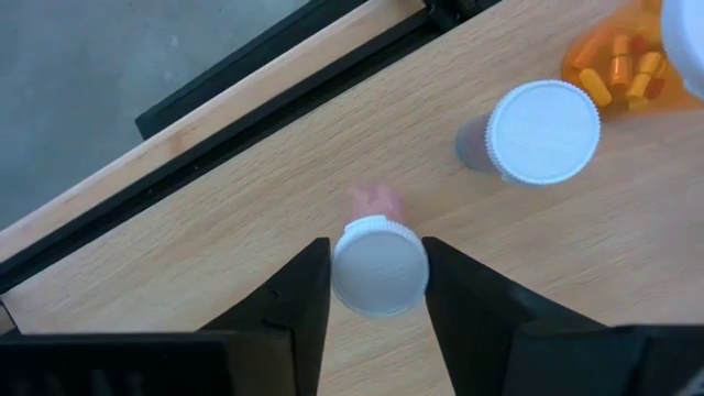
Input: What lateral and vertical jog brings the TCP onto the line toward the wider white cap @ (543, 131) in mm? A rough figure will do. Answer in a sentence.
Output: Shift 38 millimeters right and 39 millimeters up.
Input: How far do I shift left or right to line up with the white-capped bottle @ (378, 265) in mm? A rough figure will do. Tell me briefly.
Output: Approximately 3 millimeters left.
